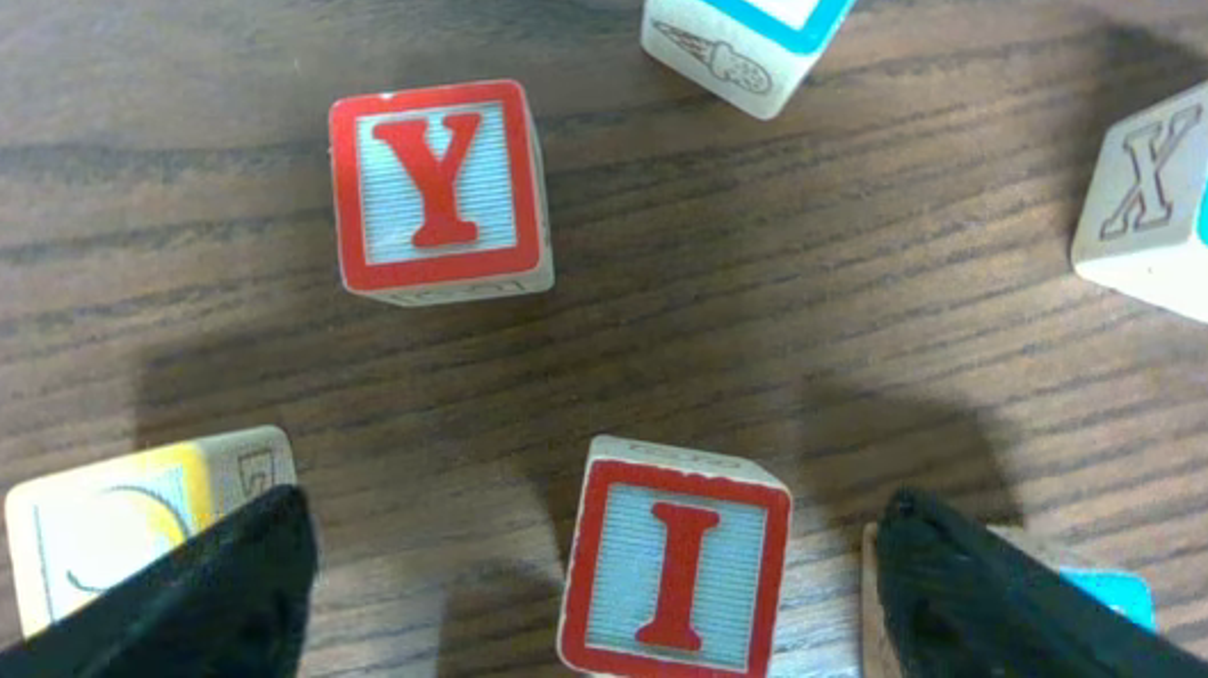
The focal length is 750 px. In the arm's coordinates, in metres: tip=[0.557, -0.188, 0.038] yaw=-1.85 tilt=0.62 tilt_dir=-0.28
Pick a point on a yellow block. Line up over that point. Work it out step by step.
Yellow block: pixel (138, 519)
Spot straight below the gripper: (583, 519)
Error right in the image ≈ -0.063 m
Error up in the image ≈ -0.001 m
Image right, in the arm's axes = (cos(yaw), sin(yaw)) = (cos(-1.85), sin(-1.85)) = (-0.276, -0.961)
Image up, in the arm's axes = (-sin(yaw), cos(yaw)) = (0.961, -0.276)
Move = error right · image right + error up · image up = -0.063 · (-0.276, -0.961) + (-0.001) · (0.961, -0.276) = (0.016, 0.061) m
New position = tip + move = (0.557, -0.188) + (0.016, 0.061) = (0.573, -0.127) m
Length of the move = √(0.016² + 0.061²) = 0.063 m
Lined up to begin with (within 0.02 m)? 0.063 ≥ 0.02, so no
